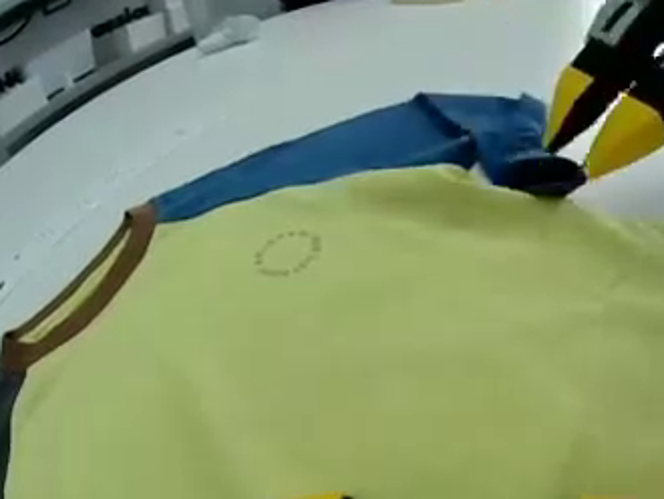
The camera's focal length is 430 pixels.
The depth of the shirt @ [445, 375] is 14 centimetres.
Seen from the camera, the point at [421, 328] lies at a depth of 16 centimetres.
The depth of the point at [610, 117] is 16 centimetres.
The range offset of the point at [310, 1] beyond the table @ [304, 63] is 83 centimetres.
The point at [558, 95] is at a depth of 19 centimetres.
From the table @ [304, 63] to the point at [524, 407] it is 51 centimetres.
